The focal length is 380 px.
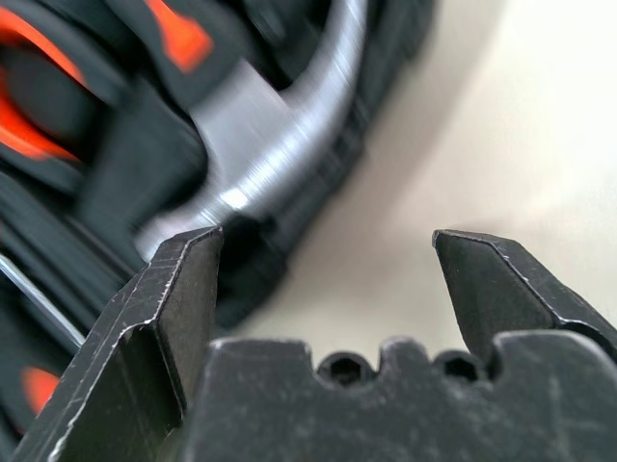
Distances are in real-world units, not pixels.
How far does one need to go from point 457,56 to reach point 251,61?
0.058 metres

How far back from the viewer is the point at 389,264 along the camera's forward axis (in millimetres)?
109

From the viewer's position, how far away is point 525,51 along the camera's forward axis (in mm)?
104

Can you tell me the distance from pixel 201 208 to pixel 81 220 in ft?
0.157

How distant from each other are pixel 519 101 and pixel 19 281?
16.7 centimetres

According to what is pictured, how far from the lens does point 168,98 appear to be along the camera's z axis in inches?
4.11

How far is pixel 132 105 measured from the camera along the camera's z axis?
4.31 inches

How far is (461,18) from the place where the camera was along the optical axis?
108 millimetres

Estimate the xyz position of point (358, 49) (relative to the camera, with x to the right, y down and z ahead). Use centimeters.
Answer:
(1.3, -4.4, 9.4)

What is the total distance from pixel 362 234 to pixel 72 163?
0.093m

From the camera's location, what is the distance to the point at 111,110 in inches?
4.42

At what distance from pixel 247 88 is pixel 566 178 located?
87mm

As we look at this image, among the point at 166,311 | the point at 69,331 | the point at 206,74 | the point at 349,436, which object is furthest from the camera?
the point at 69,331

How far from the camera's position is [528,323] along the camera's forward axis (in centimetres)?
6.6

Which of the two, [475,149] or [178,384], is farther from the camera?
[475,149]

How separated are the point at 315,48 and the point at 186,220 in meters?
0.057

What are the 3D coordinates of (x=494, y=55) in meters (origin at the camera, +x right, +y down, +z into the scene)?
(0.053, -0.049, 0.106)

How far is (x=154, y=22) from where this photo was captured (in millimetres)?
98

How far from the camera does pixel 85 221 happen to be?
0.121m

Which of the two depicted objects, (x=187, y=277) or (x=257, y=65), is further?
(x=257, y=65)

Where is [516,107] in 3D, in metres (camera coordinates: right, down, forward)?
(0.058, -0.033, 0.104)

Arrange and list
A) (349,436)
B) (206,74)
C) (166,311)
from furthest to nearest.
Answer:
(206,74) > (166,311) > (349,436)

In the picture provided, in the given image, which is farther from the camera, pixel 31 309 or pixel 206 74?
pixel 31 309
